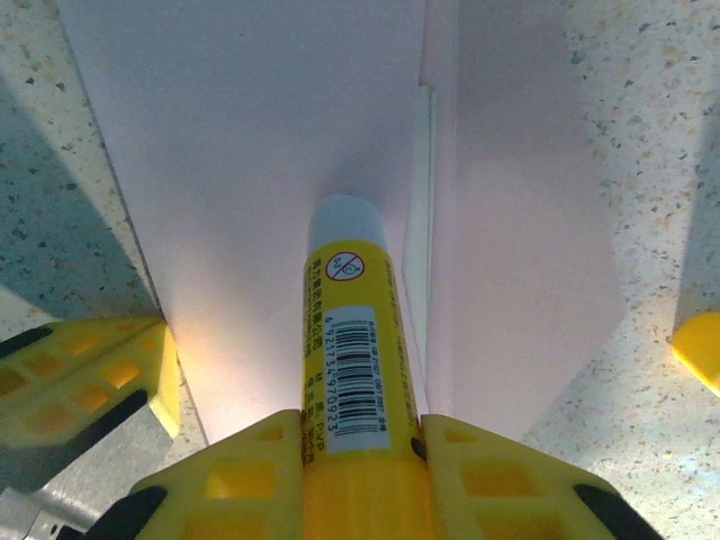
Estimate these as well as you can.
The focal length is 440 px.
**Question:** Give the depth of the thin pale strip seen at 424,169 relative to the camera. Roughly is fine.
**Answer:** That's 15 cm.

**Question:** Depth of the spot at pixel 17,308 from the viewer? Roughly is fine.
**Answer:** Maybe 17 cm.

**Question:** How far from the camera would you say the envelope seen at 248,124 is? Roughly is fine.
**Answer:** Depth: 14 cm.

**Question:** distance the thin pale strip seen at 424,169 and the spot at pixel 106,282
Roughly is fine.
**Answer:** roughly 12 cm

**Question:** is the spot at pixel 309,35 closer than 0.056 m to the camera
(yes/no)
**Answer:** No.

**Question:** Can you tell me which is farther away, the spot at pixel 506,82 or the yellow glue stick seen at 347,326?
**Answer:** The spot at pixel 506,82 lies farther out.

